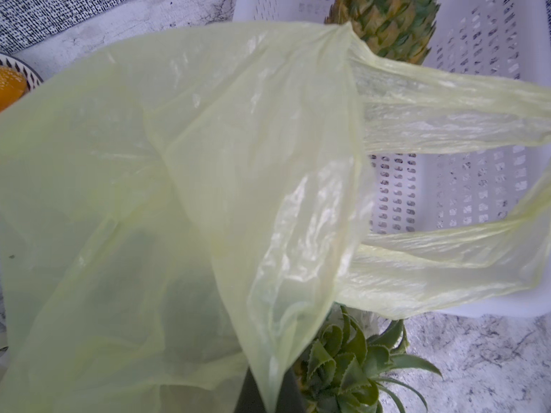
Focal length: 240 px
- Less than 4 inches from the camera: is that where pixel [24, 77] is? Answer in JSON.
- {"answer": false}
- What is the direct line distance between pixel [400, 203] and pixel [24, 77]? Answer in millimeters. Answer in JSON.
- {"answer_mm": 438}
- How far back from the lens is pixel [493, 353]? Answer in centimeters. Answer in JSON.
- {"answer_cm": 25.9}
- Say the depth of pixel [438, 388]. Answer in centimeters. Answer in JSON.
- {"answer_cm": 24.8}
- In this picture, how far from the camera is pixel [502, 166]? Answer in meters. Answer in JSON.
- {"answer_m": 0.196}
